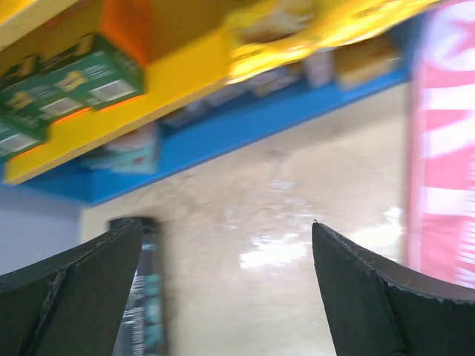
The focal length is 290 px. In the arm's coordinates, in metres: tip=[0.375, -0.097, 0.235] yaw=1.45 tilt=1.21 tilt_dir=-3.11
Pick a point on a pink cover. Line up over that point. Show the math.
Pink cover: pixel (441, 207)
Spot straight below the gripper: (303, 258)
Error right in the image: about 0.146 m
Error up in the image: about 0.044 m
Image right, in the arm's axes = (cos(yaw), sin(yaw)) = (cos(1.45), sin(1.45)) = (0.121, 0.993)
Image up, in the arm's axes = (-sin(yaw), cos(yaw)) = (-0.993, 0.121)
Move = error right * image right + error up * image up = 0.146 * (0.121, 0.993) + 0.044 * (-0.993, 0.121) = (-0.026, 0.150) m
Target = tip + move = (0.375, -0.097) + (-0.026, 0.150) = (0.349, 0.053) m
Length of the move = sqrt((-0.026)^2 + 0.150^2) = 0.152 m
Lined up before the move (within 0.02 m)? 0.152 >= 0.02, so no
